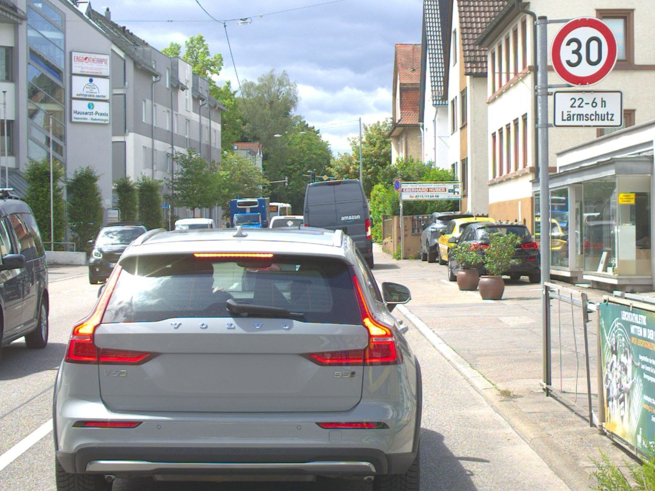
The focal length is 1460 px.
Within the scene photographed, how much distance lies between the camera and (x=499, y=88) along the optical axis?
188 feet

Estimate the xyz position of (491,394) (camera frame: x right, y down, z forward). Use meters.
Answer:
(1.46, 1.32, 13.03)

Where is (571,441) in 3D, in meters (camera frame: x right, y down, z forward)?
(1.69, 1.34, 10.08)

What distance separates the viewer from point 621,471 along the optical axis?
796 centimetres

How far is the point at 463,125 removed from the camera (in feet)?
216

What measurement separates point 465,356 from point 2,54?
47.9 meters

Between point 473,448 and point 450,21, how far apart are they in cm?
6806

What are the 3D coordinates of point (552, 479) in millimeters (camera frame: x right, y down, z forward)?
(1371, 1418, 8909)

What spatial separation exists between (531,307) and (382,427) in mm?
19074

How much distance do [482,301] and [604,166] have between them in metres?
4.10

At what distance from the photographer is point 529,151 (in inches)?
1772

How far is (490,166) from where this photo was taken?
5748cm

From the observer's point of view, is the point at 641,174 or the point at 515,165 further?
the point at 515,165

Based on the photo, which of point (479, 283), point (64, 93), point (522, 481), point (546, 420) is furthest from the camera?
point (64, 93)

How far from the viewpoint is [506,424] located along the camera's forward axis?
1134 centimetres

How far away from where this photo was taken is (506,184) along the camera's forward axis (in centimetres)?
5019

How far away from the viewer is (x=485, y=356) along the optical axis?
1658 centimetres

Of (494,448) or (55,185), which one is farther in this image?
(55,185)

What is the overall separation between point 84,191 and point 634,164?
39842mm

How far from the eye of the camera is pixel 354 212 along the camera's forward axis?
43853mm

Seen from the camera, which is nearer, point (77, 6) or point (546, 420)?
point (546, 420)

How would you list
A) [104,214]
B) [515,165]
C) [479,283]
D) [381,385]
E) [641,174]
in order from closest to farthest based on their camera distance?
[381,385], [641,174], [479,283], [515,165], [104,214]

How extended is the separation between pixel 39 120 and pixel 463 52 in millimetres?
18969
